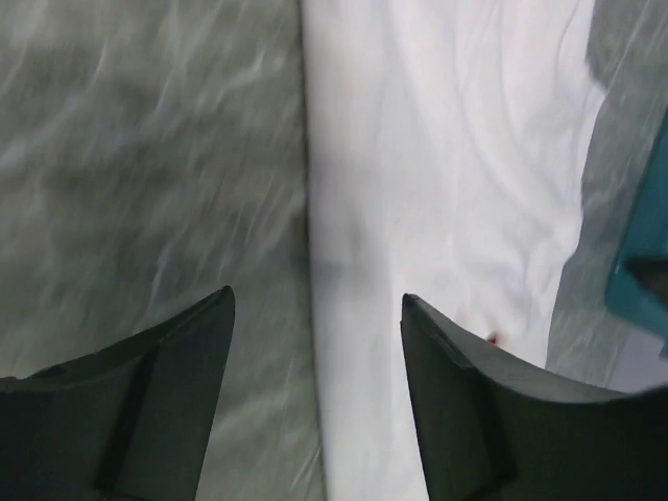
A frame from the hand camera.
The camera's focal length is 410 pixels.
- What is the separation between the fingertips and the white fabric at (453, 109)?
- 139 mm
